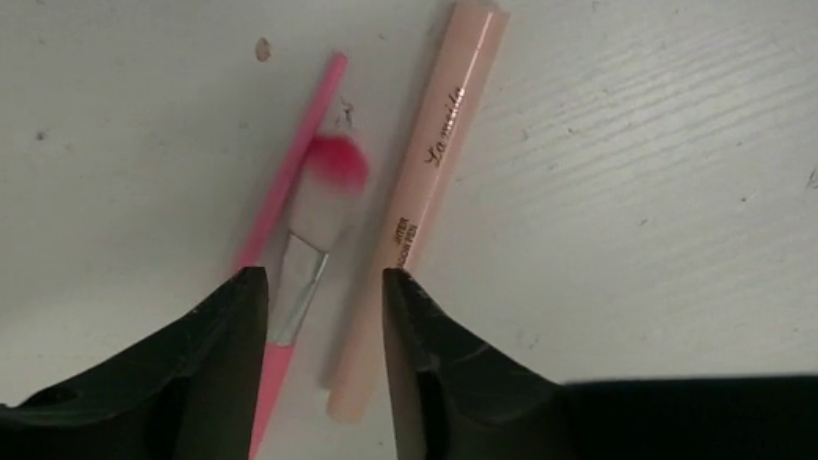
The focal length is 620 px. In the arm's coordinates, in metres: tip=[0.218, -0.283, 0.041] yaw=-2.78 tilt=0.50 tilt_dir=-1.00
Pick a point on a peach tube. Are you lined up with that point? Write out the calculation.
Peach tube: pixel (434, 157)
Spot straight below the gripper: (333, 233)
Gap right in the image: about 0.027 m
Gap up in the image: about 0.024 m
Image right, in the arm's axes = (cos(yaw), sin(yaw)) = (cos(-2.78), sin(-2.78)) = (-0.935, -0.354)
Image up, in the arm's axes = (-sin(yaw), cos(yaw)) = (0.354, -0.935)
Move = gap right * image right + gap up * image up = 0.027 * (-0.935, -0.354) + 0.024 * (0.354, -0.935) = (-0.017, -0.032) m
Goal = tip + move = (0.218, -0.283) + (-0.017, -0.032) = (0.201, -0.315) m
Length of the move = sqrt((-0.017)^2 + (-0.032)^2) = 0.036 m
Lined up (within 0.02 m)? 0.036 >= 0.02, so no
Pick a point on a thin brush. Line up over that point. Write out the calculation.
Thin brush: pixel (295, 239)
Spot straight below the gripper: (333, 233)
Gap right in the image: about -0.011 m
Gap up in the image: about -0.002 m
Image right, in the arm's axes = (cos(yaw), sin(yaw)) = (cos(-2.78), sin(-2.78)) = (-0.935, -0.354)
Image up, in the arm's axes = (-sin(yaw), cos(yaw)) = (0.354, -0.935)
Move = gap right * image right + gap up * image up = -0.011 * (-0.935, -0.354) + (-0.002) * (0.354, -0.935) = (0.010, 0.006) m
Goal = tip + move = (0.218, -0.283) + (0.010, 0.006) = (0.228, -0.277) m
Length of the move = sqrt(0.010^2 + 0.006^2) = 0.012 m
Already lined up (within 0.02 m)? 0.012 < 0.02, so yes
